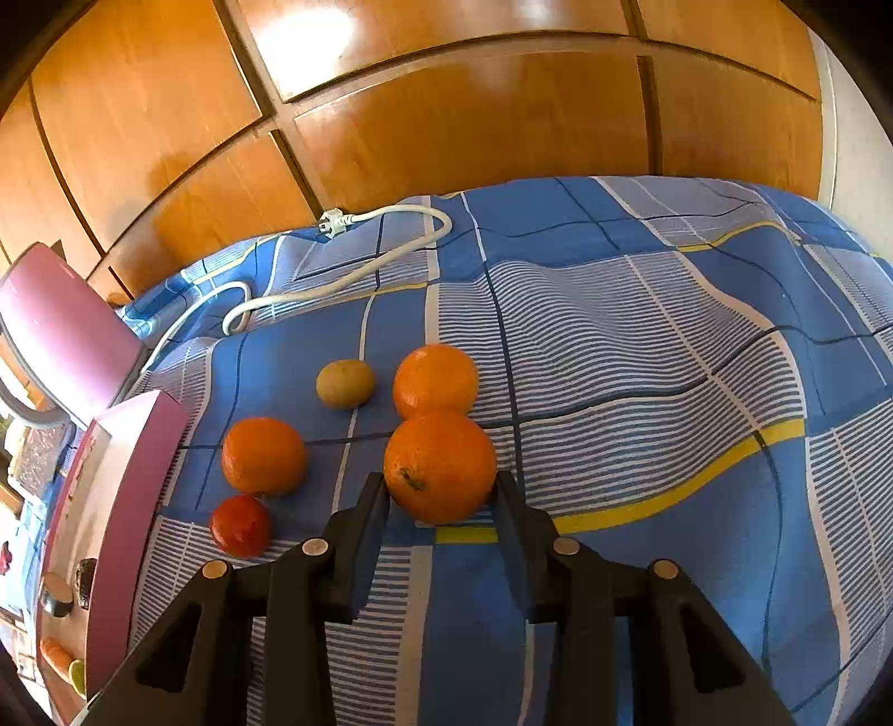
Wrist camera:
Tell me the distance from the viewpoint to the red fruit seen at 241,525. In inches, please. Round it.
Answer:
About 5 in.
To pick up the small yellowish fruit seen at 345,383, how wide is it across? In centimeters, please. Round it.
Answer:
About 3 cm.
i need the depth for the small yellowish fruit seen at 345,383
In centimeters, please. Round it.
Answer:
About 16 cm.
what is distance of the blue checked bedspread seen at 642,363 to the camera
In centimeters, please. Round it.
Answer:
About 14 cm.
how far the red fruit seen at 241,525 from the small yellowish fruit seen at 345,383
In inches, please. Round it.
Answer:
About 3 in.
